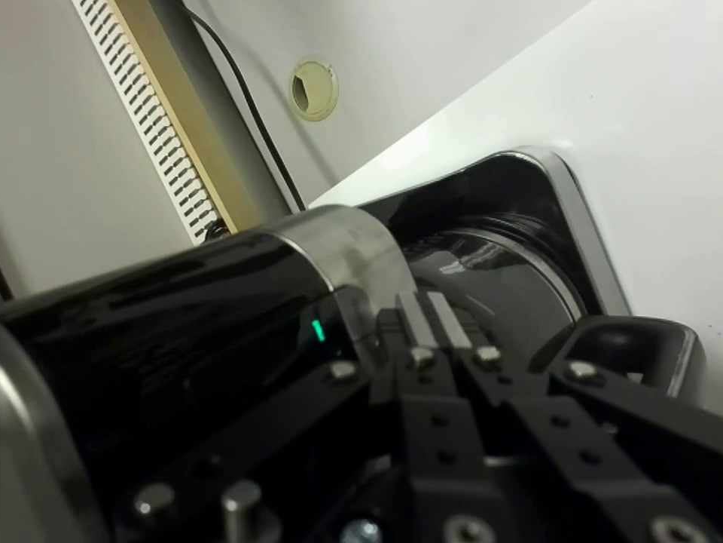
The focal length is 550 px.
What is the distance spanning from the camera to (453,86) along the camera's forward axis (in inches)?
21.61

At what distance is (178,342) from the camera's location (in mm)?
126

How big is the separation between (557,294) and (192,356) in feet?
0.851

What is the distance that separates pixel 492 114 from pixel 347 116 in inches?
10.11

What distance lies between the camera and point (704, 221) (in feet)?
1.155

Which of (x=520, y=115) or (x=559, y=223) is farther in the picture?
(x=520, y=115)

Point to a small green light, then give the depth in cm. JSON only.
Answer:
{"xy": [318, 330], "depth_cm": 15.7}

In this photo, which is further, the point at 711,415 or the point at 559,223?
the point at 559,223

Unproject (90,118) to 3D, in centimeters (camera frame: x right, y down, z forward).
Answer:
(-31.3, -17.7, 62.0)

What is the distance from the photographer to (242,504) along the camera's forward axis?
8.5 cm

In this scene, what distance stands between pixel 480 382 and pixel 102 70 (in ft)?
2.266

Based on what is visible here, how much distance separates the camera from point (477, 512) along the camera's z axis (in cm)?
7.6

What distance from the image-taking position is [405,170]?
451 millimetres

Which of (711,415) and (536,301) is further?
(536,301)

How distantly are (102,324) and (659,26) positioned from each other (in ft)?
1.162

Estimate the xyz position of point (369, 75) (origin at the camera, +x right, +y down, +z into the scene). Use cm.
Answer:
(0.8, -21.1, 59.7)

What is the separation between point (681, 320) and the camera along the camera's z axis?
14.68 inches

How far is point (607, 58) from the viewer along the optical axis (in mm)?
356
